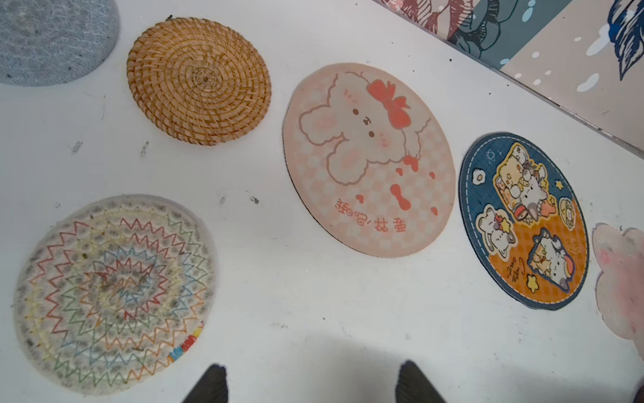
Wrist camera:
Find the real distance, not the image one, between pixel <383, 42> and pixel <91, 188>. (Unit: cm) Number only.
30.0
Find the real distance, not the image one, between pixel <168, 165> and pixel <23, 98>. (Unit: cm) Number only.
9.7
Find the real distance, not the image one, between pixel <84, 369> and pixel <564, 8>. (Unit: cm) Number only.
54.3
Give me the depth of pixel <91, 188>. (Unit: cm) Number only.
19.7
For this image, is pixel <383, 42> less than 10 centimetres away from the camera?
no
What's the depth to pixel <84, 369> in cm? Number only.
17.2
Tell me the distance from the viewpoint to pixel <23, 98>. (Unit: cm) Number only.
19.7
